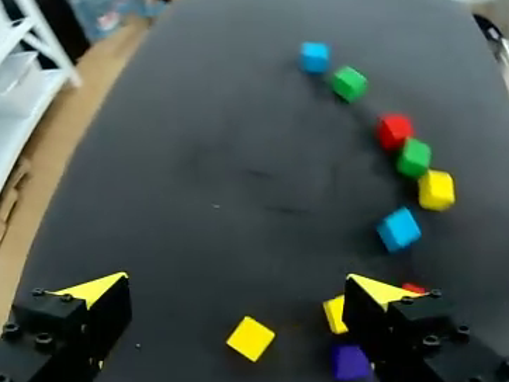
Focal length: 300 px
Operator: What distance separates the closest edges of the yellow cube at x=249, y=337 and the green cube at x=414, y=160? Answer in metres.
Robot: 0.220
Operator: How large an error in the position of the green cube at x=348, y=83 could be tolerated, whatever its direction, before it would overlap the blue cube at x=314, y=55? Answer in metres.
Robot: 0.028
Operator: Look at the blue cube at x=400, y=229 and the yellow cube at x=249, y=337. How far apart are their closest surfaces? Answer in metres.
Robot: 0.138
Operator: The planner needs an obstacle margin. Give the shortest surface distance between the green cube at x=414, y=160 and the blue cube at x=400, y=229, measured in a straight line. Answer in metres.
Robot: 0.055
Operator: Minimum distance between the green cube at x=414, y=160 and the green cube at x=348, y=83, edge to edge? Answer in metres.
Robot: 0.095
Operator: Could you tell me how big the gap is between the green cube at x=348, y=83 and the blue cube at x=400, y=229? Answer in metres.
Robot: 0.161
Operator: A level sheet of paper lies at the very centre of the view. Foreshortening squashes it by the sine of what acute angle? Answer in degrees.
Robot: 65
